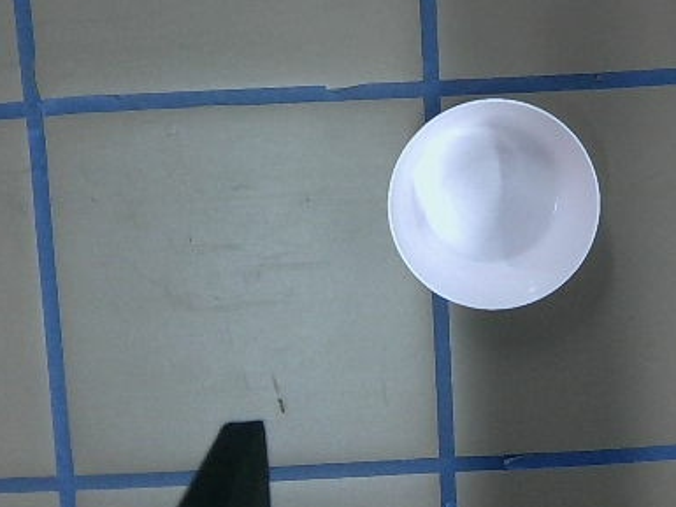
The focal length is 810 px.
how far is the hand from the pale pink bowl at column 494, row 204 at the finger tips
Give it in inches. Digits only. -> 13.4
